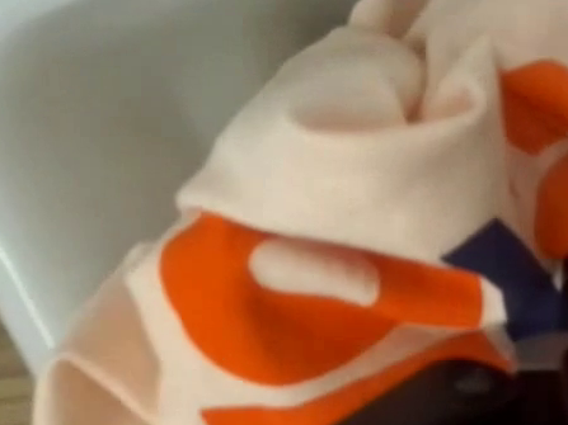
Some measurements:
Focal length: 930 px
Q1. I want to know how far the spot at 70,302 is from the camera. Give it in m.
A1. Close to 0.180 m.

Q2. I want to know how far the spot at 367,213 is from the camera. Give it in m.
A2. Close to 0.136 m.

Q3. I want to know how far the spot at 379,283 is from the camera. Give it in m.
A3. Close to 0.143 m.

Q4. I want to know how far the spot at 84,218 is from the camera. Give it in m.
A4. Close to 0.182 m.

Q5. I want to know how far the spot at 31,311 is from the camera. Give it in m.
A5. Close to 0.179 m.

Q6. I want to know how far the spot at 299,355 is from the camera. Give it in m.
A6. Close to 0.149 m.

